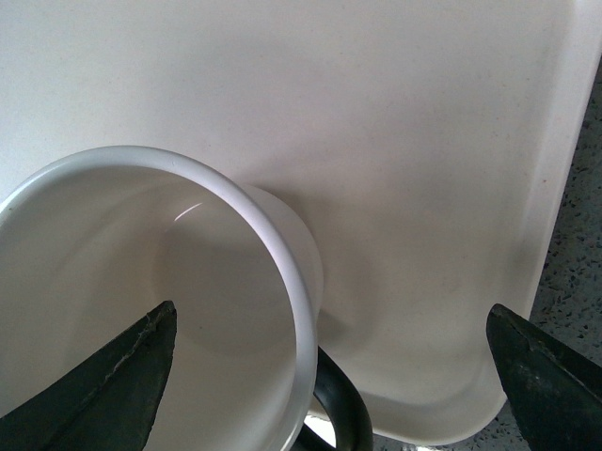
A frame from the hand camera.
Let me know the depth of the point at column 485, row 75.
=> ~0.155 meters.
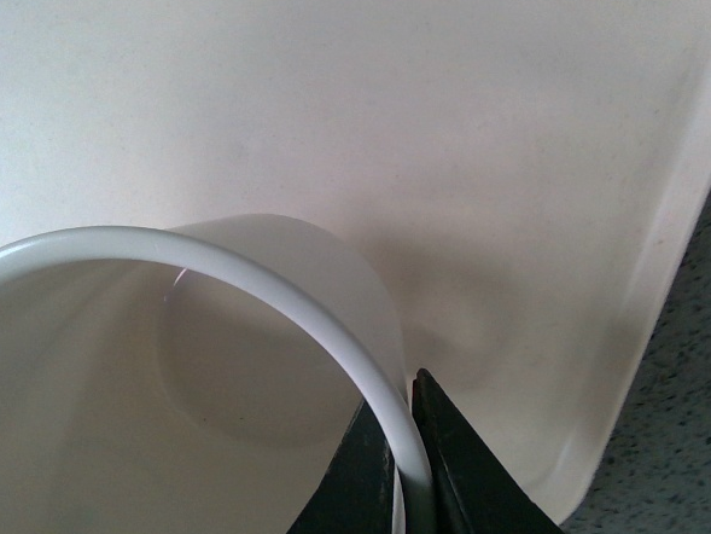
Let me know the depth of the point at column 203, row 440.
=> ~0.153 meters.
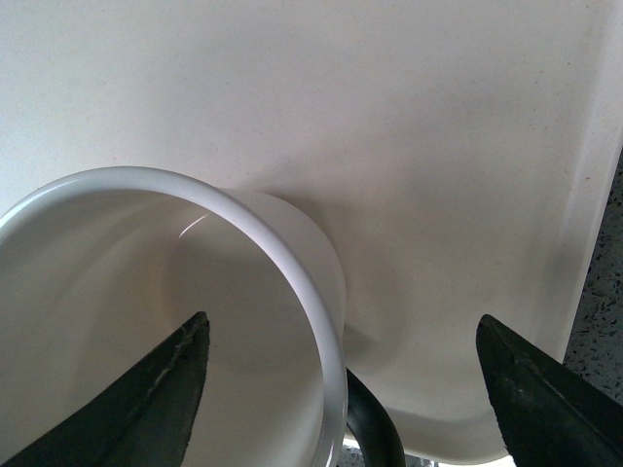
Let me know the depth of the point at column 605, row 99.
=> ~0.139 meters.
